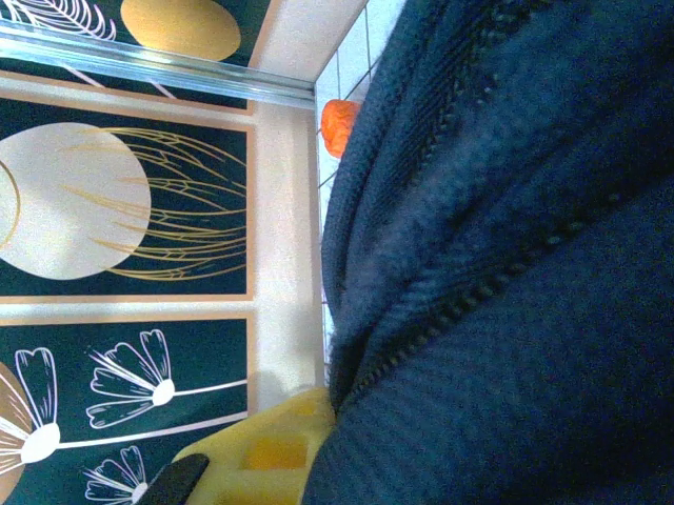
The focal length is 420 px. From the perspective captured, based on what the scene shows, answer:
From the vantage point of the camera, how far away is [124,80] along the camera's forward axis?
0.712 meters

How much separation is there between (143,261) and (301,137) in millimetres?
377

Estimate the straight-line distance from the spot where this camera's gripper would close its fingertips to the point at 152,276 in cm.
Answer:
66.5

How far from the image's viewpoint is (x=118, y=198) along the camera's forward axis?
681 millimetres

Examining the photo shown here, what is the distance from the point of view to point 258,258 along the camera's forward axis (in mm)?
756

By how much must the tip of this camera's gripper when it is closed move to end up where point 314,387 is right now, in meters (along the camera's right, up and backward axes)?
(-0.043, -0.204, -0.664)

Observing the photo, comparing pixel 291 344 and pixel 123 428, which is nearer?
pixel 123 428

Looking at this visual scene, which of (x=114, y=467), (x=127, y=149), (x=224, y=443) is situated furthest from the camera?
(x=127, y=149)

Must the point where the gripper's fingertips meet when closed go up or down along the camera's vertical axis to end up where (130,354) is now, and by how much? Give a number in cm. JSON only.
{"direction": "down", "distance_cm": 11.9}

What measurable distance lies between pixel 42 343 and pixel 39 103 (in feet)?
1.235

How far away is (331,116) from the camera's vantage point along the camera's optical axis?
540 millimetres

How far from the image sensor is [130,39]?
2.217 feet

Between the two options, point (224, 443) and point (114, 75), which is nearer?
point (224, 443)

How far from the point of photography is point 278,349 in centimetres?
74.4

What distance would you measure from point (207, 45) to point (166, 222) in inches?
12.13

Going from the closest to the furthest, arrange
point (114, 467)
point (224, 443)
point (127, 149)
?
1. point (224, 443)
2. point (114, 467)
3. point (127, 149)

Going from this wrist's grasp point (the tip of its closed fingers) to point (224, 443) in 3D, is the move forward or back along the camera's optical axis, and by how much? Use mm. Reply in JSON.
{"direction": "back", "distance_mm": 25}

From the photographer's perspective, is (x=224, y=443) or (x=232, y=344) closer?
(x=224, y=443)

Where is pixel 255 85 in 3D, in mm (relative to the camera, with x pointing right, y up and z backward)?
(-154, 325, -785)

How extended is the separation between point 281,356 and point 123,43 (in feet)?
1.944

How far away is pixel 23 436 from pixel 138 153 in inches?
18.08

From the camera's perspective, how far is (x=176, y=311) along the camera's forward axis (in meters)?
0.689

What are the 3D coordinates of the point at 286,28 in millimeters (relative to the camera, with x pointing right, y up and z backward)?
(-80, 369, -668)

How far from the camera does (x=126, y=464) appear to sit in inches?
24.64

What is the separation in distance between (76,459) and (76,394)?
0.092m

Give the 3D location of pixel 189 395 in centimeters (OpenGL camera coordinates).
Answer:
(-24.1, -22.6, -67.6)

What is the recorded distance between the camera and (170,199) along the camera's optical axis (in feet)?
2.340
